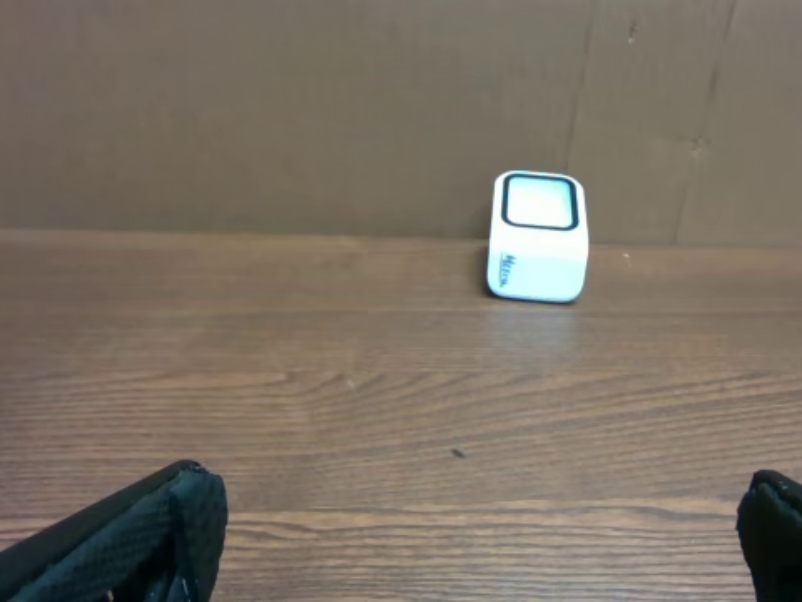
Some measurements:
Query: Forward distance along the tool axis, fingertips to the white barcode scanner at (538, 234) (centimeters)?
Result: 40.0cm
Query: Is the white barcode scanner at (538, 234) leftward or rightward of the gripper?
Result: Right
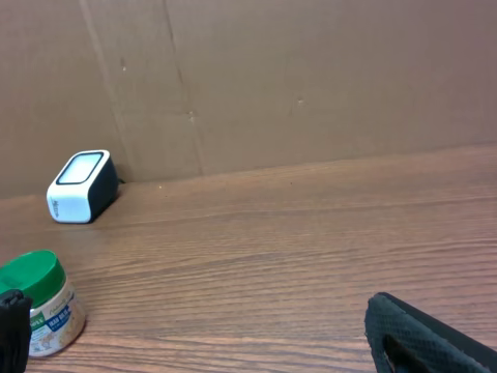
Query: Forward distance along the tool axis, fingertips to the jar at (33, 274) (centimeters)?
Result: 17.7cm
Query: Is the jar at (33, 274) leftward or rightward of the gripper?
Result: Left
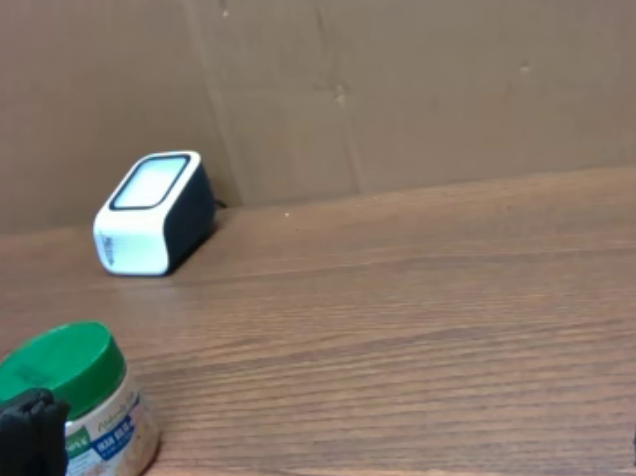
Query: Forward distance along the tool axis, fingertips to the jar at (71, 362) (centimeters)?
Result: 17.7cm
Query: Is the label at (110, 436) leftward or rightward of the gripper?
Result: Left
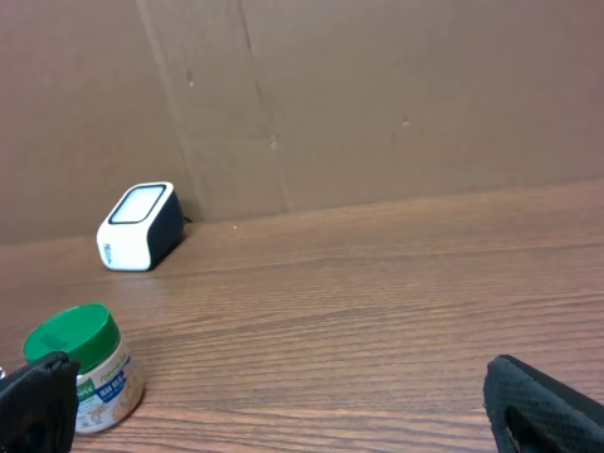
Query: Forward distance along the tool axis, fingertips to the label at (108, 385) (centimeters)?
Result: 16.4cm
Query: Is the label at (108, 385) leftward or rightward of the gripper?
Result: Left
